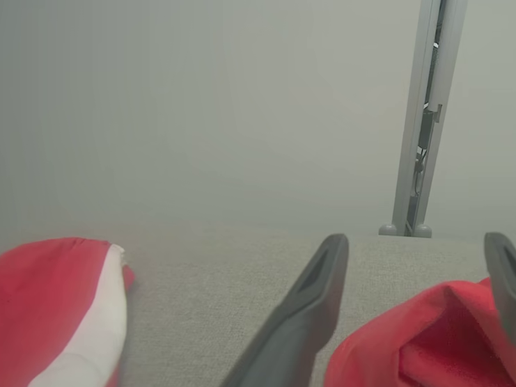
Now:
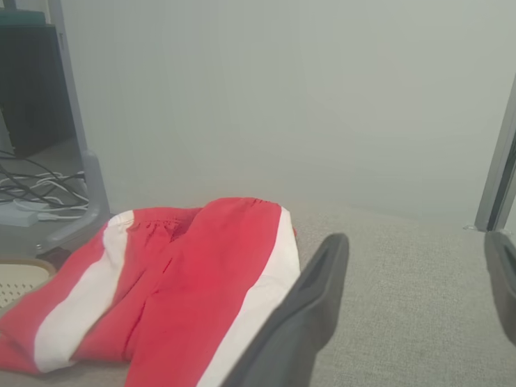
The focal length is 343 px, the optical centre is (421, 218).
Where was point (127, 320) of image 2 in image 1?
out of view
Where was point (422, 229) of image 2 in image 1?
[313, 245]
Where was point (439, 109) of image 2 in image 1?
[335, 103]
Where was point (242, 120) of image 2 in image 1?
[99, 131]
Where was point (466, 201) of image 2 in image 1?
[379, 200]
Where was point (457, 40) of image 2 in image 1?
[344, 24]
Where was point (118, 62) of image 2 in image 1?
out of view
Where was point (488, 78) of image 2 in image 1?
[384, 65]
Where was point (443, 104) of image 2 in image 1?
[338, 96]
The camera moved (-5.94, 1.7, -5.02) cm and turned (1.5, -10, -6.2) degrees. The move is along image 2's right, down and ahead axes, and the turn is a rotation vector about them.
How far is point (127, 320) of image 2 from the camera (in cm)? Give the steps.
In image 1: out of view, so can't triangulate
Depth by eye ≈ 21.6 cm
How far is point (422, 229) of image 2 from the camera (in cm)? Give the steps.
In image 1: (313, 245)
Lens distortion: small
Corrected for the turn = (313, 245) rotated by (-1.5, 10, 6.2) degrees = (373, 245)
Disparity in x = 373 - 422 = -49 px
Pixels from centre = 373 - 421 = -48 px
Depth = (focal length * move right - pixels from centre * move ahead) / disparity = (343 * (-5.94) - (-48) * (-5.02)) / (-49) = (-2037.42 - 240.96) / (-49) = -2278.38 / (-49) = 46.5 cm
